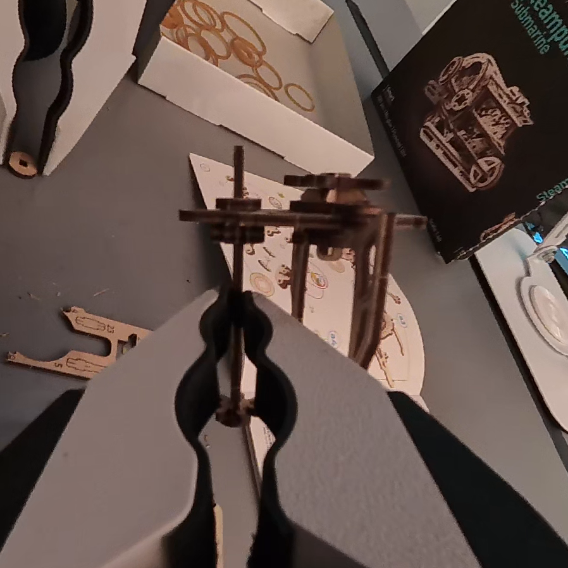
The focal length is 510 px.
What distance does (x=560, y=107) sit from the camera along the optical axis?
15.26 inches

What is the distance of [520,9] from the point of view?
42.2 cm

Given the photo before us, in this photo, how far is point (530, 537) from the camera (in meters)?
0.069

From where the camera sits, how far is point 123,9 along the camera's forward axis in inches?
8.21

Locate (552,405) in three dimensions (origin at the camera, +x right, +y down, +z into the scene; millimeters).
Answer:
(216, 104, 429)

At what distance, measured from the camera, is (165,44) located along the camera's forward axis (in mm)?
289

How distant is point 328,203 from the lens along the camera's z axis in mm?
127

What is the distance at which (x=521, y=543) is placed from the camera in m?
0.068

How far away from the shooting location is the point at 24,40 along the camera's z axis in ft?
0.638

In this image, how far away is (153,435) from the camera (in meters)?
0.082
